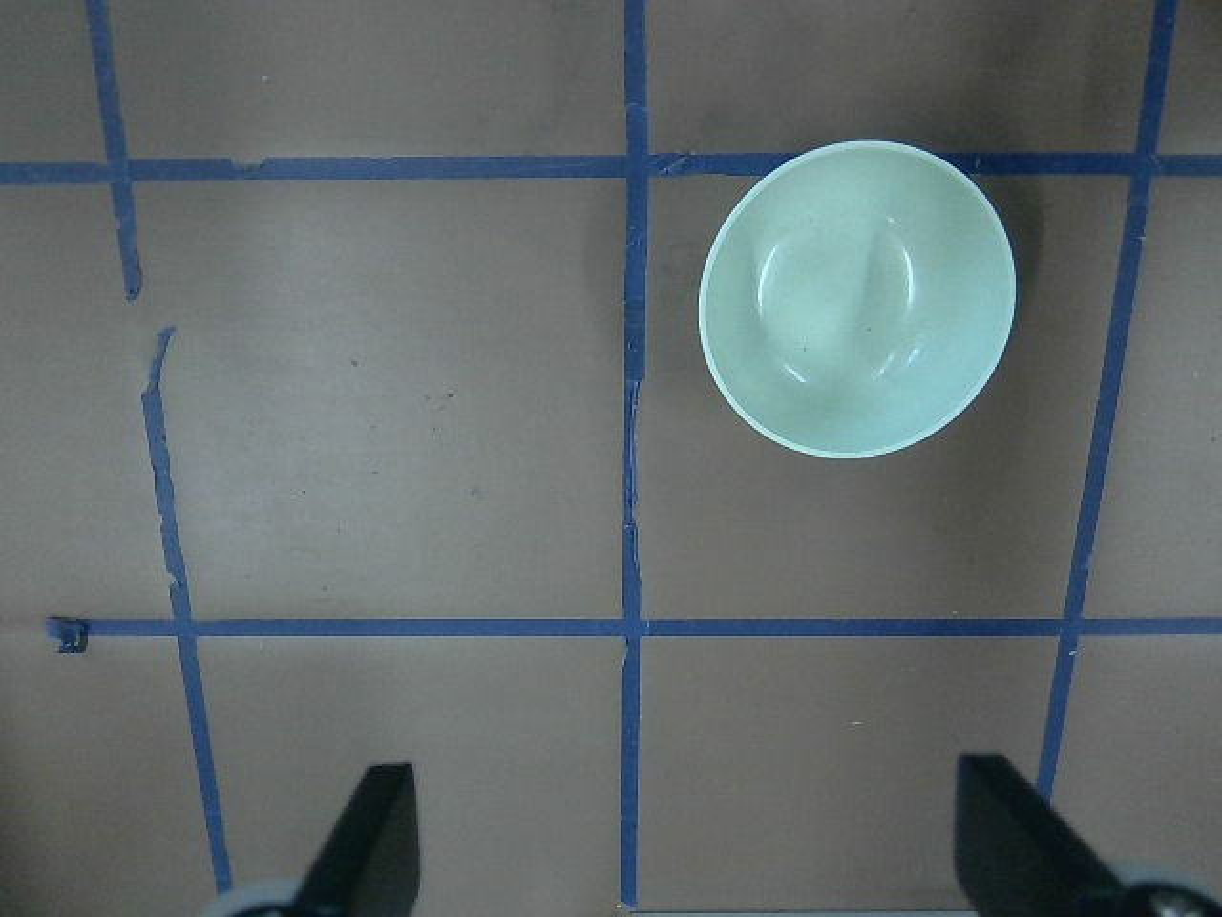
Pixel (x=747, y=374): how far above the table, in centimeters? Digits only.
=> 3.0
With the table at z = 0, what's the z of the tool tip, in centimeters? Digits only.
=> 30.3
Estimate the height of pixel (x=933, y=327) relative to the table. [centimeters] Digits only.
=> 2.1
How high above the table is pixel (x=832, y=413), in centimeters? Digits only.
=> 2.9
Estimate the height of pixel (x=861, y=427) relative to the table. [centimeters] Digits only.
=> 4.0
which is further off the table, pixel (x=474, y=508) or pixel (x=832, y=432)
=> pixel (x=832, y=432)
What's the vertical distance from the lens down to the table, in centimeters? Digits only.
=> 44.0
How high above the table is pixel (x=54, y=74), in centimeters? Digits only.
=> 0.0
